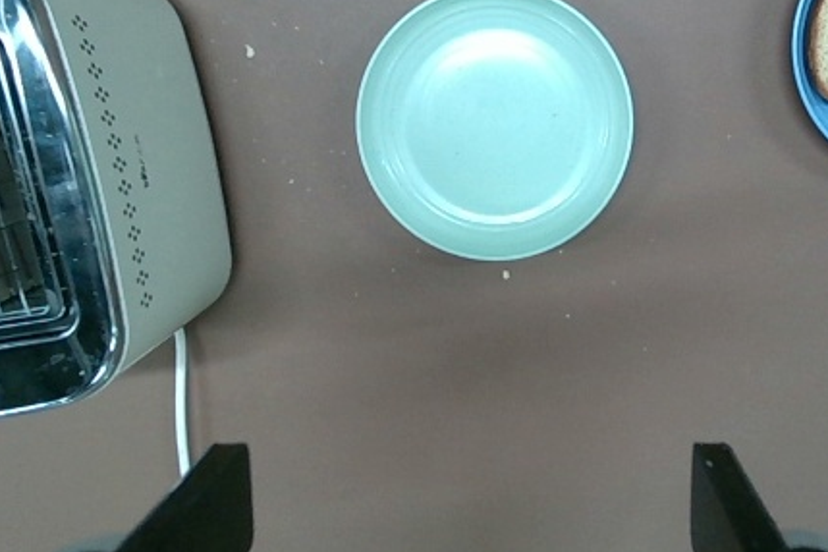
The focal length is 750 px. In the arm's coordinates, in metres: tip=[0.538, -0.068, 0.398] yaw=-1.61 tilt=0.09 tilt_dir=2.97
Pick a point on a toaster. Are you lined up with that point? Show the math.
Toaster: pixel (55, 114)
Spot straight below the gripper: (513, 166)
Error right in the image ~ -0.228 m
Error up in the image ~ 0.058 m
Image right, in the arm's axes = (cos(yaw), sin(yaw)) = (cos(-1.61), sin(-1.61)) = (-0.039, -0.999)
Image up, in the arm's axes = (-sin(yaw), cos(yaw)) = (0.999, -0.039)
Move = error right * image right + error up * image up = -0.228 * (-0.039, -0.999) + 0.058 * (0.999, -0.039) = (0.067, 0.226) m
Target = tip + move = (0.538, -0.068) + (0.067, 0.226) = (0.605, 0.158) m
Length of the move = sqrt(0.067**2 + 0.226**2) = 0.236 m
Lined up (within 0.02 m)? 0.236 >= 0.02, so no
